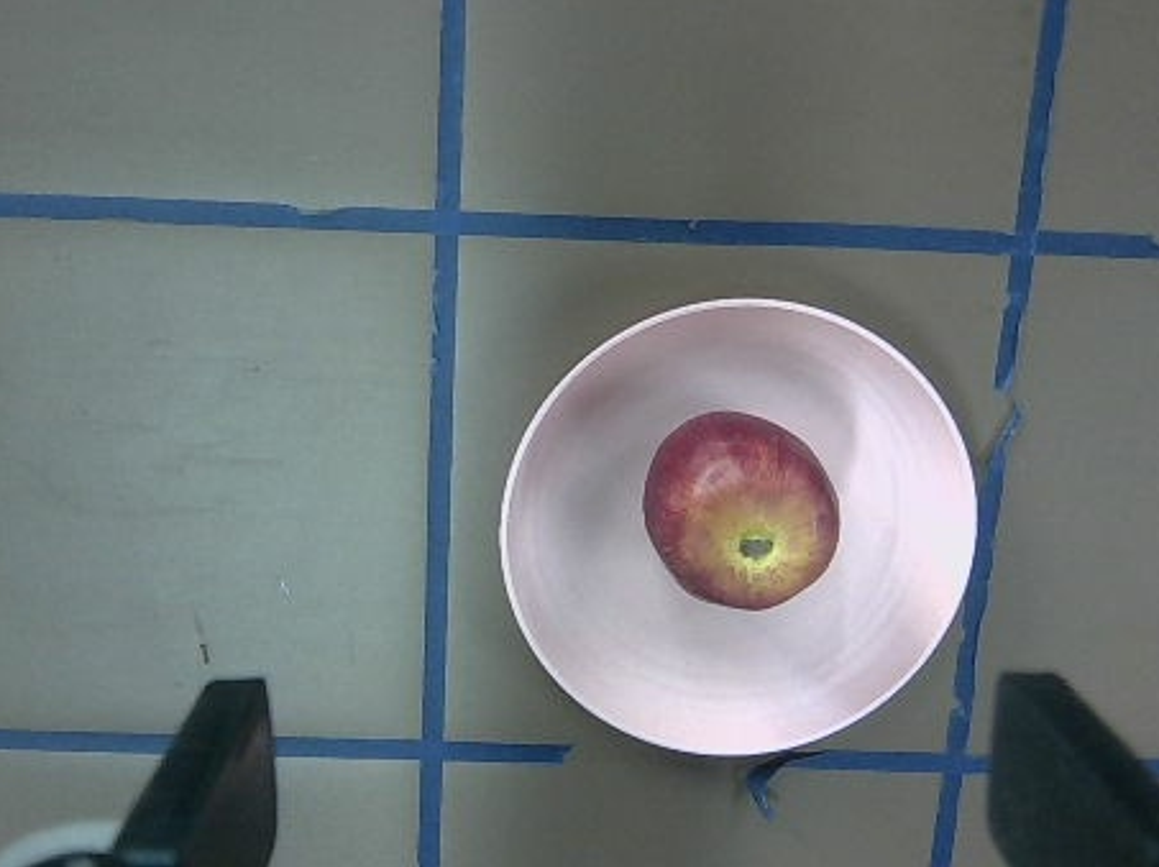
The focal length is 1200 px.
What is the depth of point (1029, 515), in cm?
51.9
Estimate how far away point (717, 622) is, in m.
0.52
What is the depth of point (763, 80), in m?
0.48
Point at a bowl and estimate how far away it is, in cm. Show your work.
Pixel: (694, 676)
Edges: (500, 528), (976, 528)
Size in pixels = 976 - 500 = 476 px
Real size ~ 19.5 cm
Depth = focal length * real size / size in pixels = 1200 * 19.5 / 476 = 49.2 cm
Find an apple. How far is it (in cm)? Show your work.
Pixel: (740, 510)
Edges: (694, 418), (784, 599)
Size in pixels = sqrt((784 - 694)**2 + (599 - 418)**2) = 202 px
Real size ~ 7.7 cm
Depth = focal length * real size / size in pixels = 1200 * 7.7 / 202 = 45.7 cm
